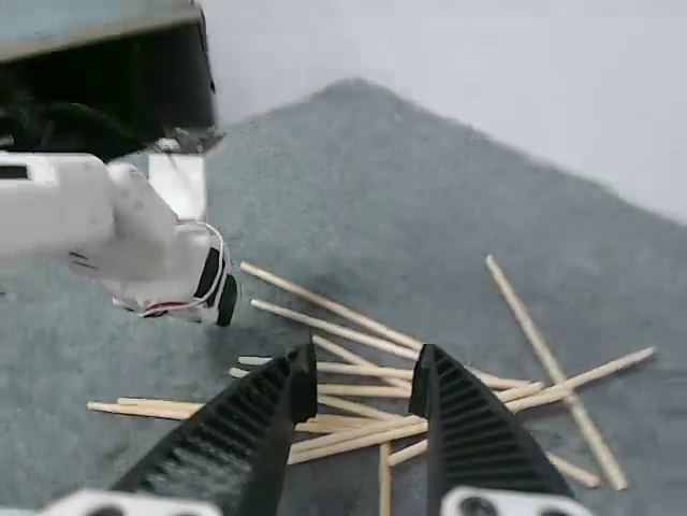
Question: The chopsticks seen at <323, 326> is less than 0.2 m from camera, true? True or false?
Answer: False.

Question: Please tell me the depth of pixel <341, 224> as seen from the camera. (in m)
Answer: 0.483

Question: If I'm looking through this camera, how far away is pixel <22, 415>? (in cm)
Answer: 35.1

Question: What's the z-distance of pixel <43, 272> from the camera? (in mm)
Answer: 459

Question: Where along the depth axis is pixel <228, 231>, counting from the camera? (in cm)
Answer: 49.1

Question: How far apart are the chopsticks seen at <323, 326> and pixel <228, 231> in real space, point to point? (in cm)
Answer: 16.8

